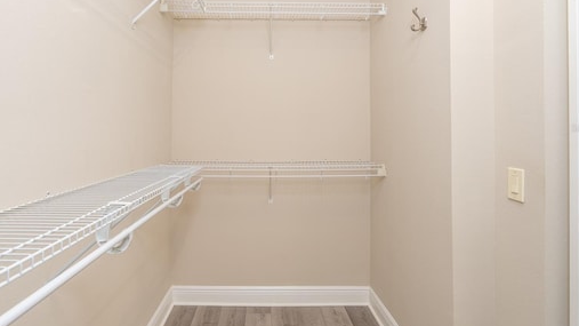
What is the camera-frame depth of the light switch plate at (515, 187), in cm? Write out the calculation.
Edge pixels: (516, 167), (515, 201)
Real size across the view ≈ 12.4 cm
Size in the image = √((516 - 515)² + (201 - 167)²) = 34 px
Focal length ≈ 310 px
Depth = focal length × real size / size in the image = 310 × 12.4 / 34 = 113.1 cm
